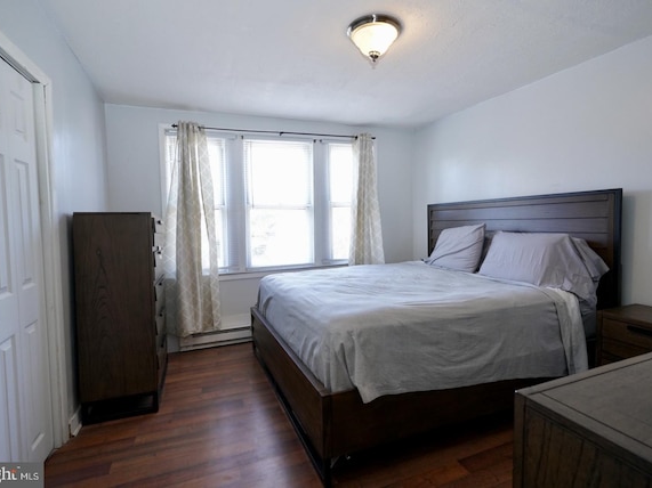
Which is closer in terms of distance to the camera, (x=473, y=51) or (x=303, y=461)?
(x=303, y=461)

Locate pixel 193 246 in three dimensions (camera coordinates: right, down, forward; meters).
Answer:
(-1.37, 0.03, 3.47)

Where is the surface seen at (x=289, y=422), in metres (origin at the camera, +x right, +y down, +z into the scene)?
(-0.24, 1.18, 2.20)

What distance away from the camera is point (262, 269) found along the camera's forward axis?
396cm

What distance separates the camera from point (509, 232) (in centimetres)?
306

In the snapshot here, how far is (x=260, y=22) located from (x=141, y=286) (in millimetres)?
1905

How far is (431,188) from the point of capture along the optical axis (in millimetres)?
4334

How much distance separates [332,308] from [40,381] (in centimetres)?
165

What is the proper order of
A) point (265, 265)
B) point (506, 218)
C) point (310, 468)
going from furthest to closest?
point (265, 265)
point (506, 218)
point (310, 468)

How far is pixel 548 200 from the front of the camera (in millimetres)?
2770

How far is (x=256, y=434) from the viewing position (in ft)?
6.85

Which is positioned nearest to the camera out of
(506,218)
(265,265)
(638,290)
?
(638,290)

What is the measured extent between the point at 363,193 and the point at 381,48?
7.27 ft

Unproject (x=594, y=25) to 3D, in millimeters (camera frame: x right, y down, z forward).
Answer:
(1704, -1386, 2081)

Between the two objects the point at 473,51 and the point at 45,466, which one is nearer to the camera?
the point at 45,466

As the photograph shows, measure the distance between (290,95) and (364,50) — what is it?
4.17 ft

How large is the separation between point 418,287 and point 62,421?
2.45 m

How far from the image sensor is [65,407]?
6.67 ft

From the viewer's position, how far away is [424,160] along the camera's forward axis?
442cm

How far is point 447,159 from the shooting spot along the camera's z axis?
4.03m

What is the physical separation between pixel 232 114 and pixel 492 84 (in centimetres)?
267

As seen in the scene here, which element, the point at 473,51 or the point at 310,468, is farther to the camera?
the point at 473,51

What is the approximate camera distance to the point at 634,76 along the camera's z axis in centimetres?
230
